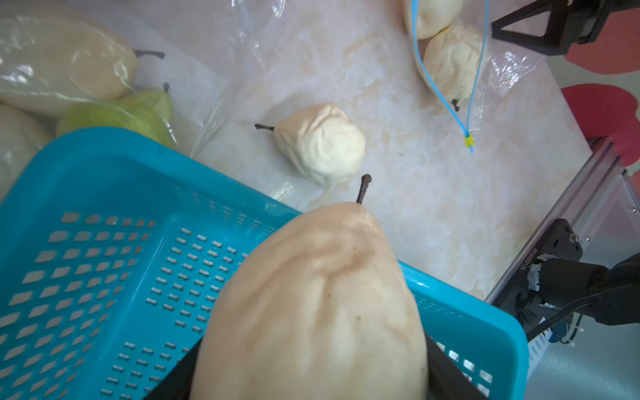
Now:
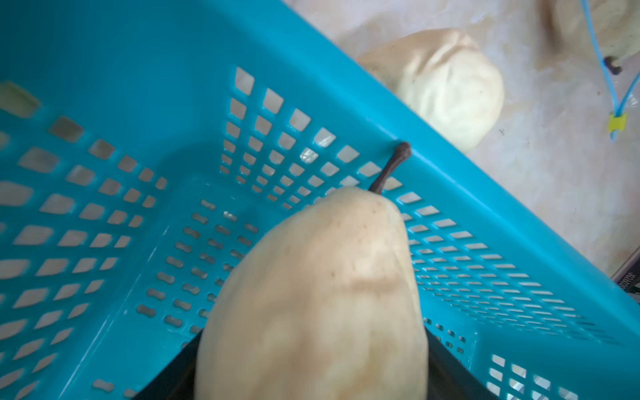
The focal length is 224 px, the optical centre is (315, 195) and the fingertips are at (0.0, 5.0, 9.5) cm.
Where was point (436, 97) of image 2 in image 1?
[318, 146]
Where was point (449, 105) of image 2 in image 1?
[327, 149]
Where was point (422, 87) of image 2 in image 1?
[309, 141]
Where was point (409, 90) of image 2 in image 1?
[302, 144]
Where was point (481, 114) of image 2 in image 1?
[348, 151]
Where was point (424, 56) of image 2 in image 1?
[309, 123]
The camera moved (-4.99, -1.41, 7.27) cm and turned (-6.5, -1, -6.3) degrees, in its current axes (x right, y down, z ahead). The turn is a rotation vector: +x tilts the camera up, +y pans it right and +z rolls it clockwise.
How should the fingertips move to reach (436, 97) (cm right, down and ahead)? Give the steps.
Same point in image 1: (318, 146)
Lens distortion: small
Corrected for the turn = (318, 146) rotated by (6.5, 1, 6.3) degrees = (329, 119)
Parallax in x = 329 − 436 = -107 px
Pixels from centre = 329 − 315 = 14 px
Depth = (focal length × move right − pixels from centre × move ahead) / parallax = (224 × (-4.99) − 14 × 7.27) / (-107) = (-1117.76 − 101.78) / (-107) = -1219.54 / (-107) = 11.4 cm
Right of the camera ≈ 6.2 cm
Down from the camera ≈ -4.7 cm
From the fingertips = (right, down, depth) − fingertips = (6.2, -4.7, 11.4) − (0.0, 5.0, 9.5) = (6.2, -9.7, 1.9) cm
Between the fingers? no
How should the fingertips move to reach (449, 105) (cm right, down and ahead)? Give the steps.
Same point in image 1: (327, 149)
Lens distortion: small
Corrected for the turn = (327, 149) rotated by (6.5, 1, 6.3) degrees = (338, 124)
Parallax in x = 338 − 449 = -111 px
Pixels from centre = 338 − 315 = 23 px
Depth = (focal length × move right − pixels from centre × move ahead) / parallax = (224 × (-4.99) − 23 × 7.27) / (-111) = (-1117.76 − 167.21) / (-111) = -1284.97 / (-111) = 11.6 cm
Right of the camera ≈ 7.0 cm
Down from the camera ≈ -4.4 cm
From the fingertips = (right, down, depth) − fingertips = (7.0, -4.4, 11.6) − (0.0, 5.0, 9.5) = (7.0, -9.4, 2.1) cm
Between the fingers? no
